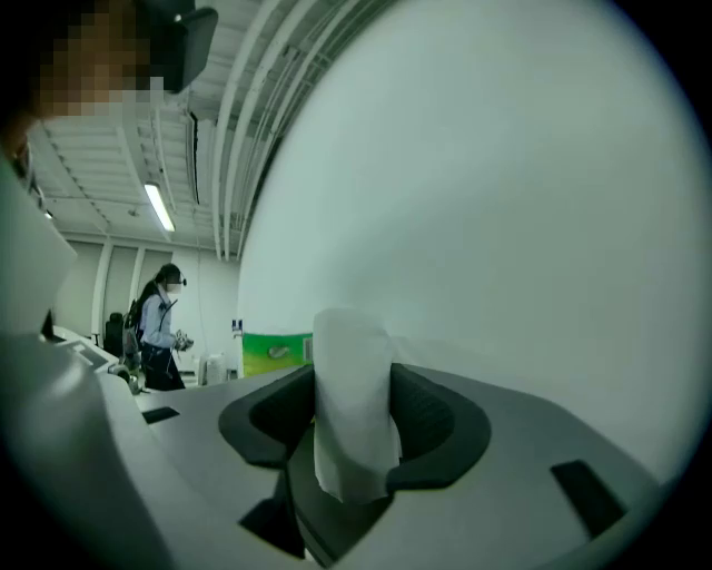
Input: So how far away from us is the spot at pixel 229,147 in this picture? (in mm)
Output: 1073
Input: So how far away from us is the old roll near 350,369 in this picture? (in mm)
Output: 89
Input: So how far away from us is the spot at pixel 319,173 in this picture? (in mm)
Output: 283
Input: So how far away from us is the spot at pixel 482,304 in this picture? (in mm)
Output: 81
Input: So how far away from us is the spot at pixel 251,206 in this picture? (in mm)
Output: 1863
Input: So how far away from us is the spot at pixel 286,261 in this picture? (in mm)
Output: 377
